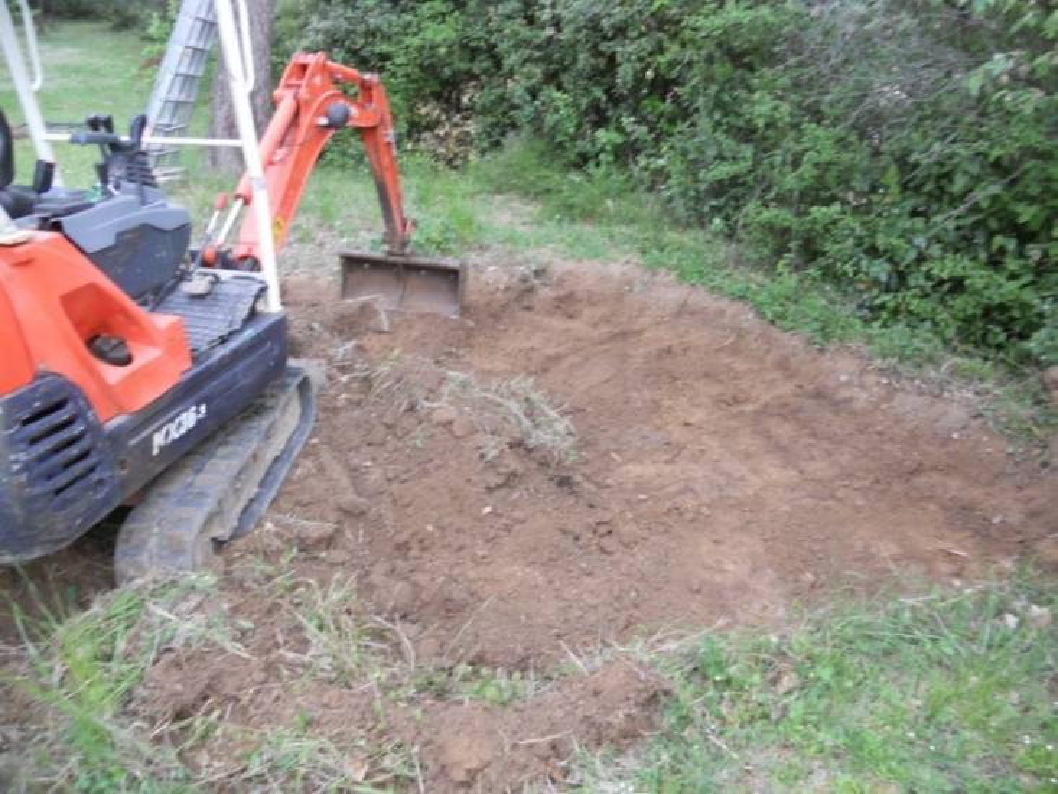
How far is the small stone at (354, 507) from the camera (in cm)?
393.0
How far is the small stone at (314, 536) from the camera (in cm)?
369.7
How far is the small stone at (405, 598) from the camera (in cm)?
351.8
